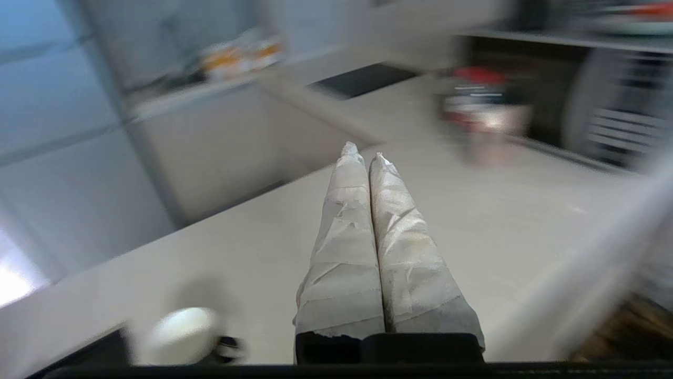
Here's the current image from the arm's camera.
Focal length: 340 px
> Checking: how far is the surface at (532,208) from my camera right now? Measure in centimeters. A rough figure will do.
It's 66 cm away.
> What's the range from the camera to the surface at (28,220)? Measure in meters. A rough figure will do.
That's 1.40 m.
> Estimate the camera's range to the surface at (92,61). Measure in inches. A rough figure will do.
The surface at (92,61) sits about 51 in away.
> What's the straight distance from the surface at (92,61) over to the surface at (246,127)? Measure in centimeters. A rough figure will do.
They're about 71 cm apart.
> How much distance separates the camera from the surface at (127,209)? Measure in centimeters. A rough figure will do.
The depth is 160 cm.
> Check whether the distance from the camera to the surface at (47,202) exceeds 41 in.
Yes
